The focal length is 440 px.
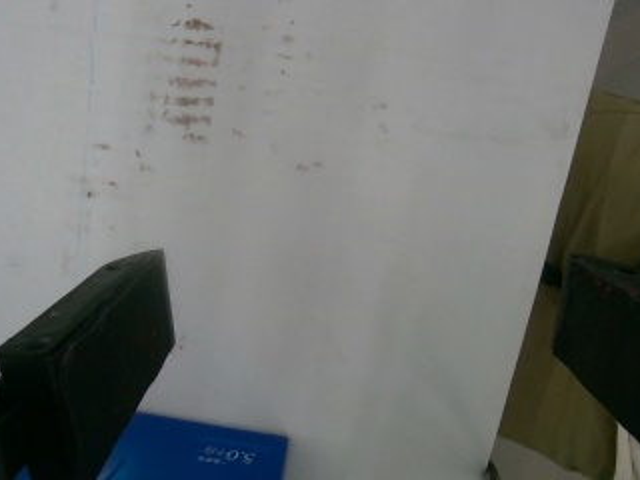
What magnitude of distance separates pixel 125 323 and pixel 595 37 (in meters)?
0.296

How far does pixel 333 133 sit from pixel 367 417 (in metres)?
0.187

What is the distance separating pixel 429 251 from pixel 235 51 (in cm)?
17.1

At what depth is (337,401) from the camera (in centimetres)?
29.0

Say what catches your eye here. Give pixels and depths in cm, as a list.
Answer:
- blue box (193, 455): 26.8 cm

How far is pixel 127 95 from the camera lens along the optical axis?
10.42 inches

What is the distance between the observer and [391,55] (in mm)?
260

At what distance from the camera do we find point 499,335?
0.278m

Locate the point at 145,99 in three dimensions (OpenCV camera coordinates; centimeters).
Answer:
(-10.7, -8.6, 26.5)

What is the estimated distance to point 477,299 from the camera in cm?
27.7

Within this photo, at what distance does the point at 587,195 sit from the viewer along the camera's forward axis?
15.08 inches

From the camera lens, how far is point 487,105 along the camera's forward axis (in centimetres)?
26.2

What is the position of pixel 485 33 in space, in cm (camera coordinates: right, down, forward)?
(9.8, -12.3, 25.7)

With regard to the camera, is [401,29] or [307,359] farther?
[307,359]

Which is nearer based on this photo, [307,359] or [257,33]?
[257,33]

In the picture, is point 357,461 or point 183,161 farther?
point 357,461

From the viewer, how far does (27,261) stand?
0.922ft

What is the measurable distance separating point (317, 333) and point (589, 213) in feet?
0.908
